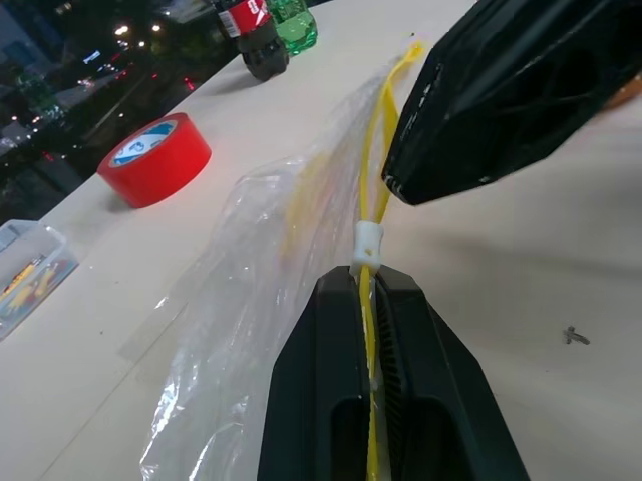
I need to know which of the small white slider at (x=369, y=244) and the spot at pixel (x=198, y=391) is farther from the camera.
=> spot at pixel (x=198, y=391)
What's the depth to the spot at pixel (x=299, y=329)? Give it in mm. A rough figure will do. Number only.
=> 72
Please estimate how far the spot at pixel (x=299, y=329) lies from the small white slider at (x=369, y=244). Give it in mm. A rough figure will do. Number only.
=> 27
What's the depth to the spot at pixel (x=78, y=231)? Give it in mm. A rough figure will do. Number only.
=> 429
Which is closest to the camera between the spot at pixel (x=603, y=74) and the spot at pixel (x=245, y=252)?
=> spot at pixel (x=603, y=74)
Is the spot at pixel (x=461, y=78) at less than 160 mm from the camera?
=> Yep
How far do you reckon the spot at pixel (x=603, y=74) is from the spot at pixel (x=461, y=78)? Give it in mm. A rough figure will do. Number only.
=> 23
